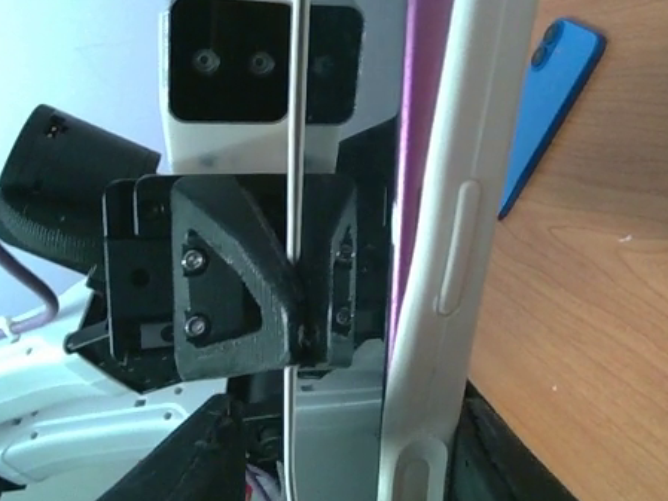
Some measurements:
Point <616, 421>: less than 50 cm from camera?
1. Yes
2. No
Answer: 1
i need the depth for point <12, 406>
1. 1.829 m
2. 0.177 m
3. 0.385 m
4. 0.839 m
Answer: 3
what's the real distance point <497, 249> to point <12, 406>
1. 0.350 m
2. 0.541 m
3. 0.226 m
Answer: 1
